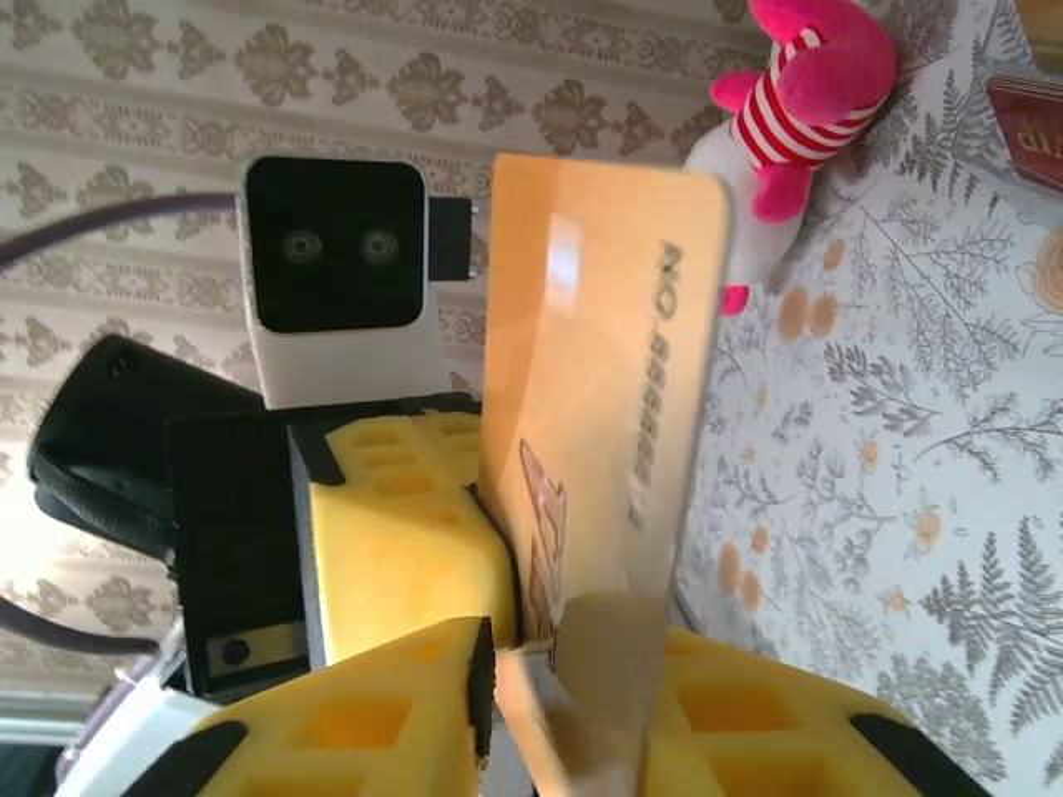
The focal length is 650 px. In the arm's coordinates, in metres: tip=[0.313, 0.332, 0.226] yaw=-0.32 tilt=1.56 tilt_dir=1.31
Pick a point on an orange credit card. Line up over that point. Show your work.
Orange credit card: at (607, 249)
Spot straight below the gripper: right of the image
Gap right in the image ≈ 0.058 m (as if seen from straight overhead; perspective puts the point's pixel left of the landing spot)
Gap up in the image ≈ -0.005 m
Image right, in the arm's axes = (cos(yaw), sin(yaw)) = (cos(-0.32), sin(-0.32)) = (0.949, -0.315)
Image up, in the arm's axes = (-sin(yaw), cos(yaw)) = (0.315, 0.949)
Move = gap right × image right + gap up × image up = 0.058 × (0.949, -0.315) + (-0.005) × (0.315, 0.949) = (0.053, -0.023) m
Target = tip + move = (0.313, 0.332) + (0.053, -0.023) = (0.366, 0.309) m
Length of the move = √(0.053² + (-0.023)²) = 0.058 m
Lined up before the move (within 0.02 m)? 0.058 ≥ 0.02, so no
